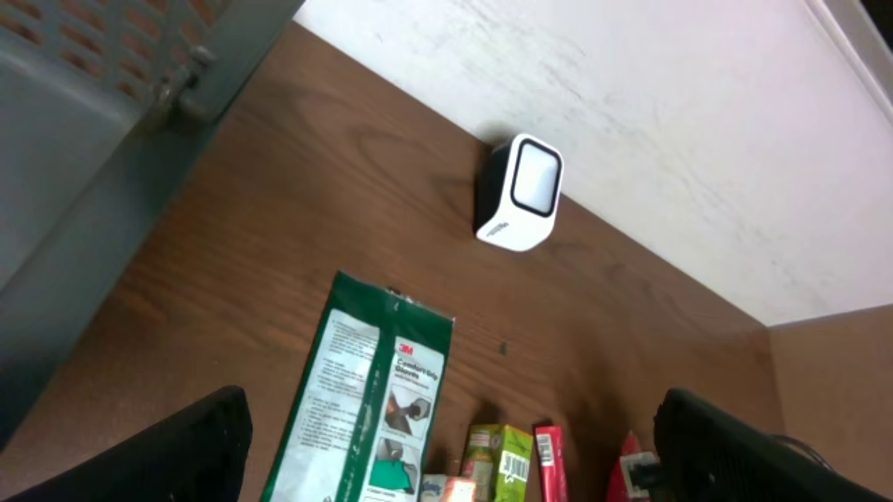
With respect to the fingers, the green packet at [360, 419] is located on the left.
Looking through the wrist camera, the vertical separation between the gripper's forward line and the green packet at [360, 419] is 23.3 centimetres down.
The depth of the green packet at [360, 419] is 39.4 centimetres.
